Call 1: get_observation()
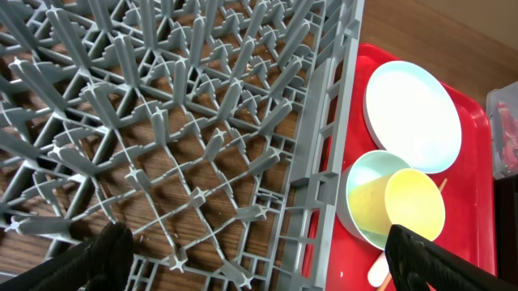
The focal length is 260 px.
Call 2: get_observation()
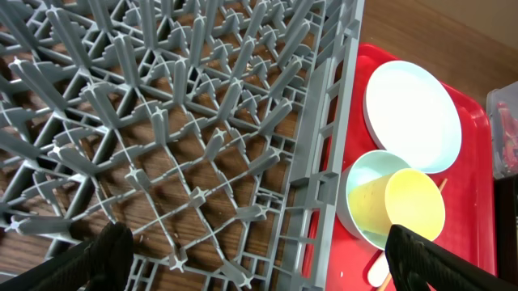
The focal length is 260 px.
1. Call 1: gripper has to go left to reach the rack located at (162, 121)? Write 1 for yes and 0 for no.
1
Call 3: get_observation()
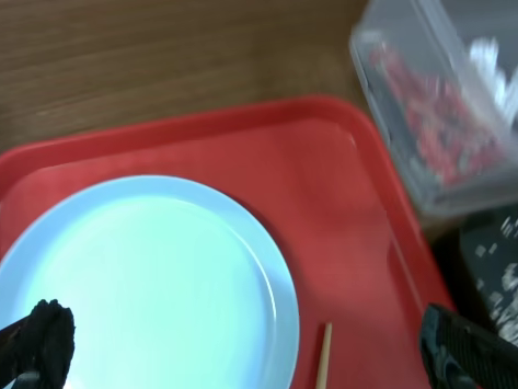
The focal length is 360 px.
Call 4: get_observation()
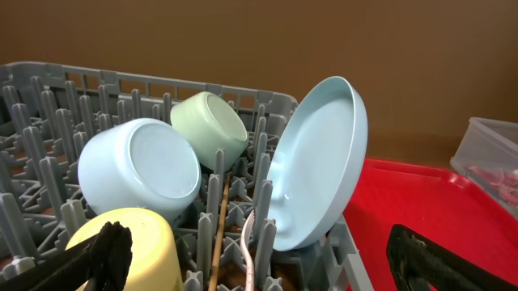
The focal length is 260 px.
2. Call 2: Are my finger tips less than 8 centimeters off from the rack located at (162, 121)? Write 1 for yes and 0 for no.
0
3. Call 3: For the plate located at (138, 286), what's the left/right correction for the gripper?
About 6.9 centimeters to the left.
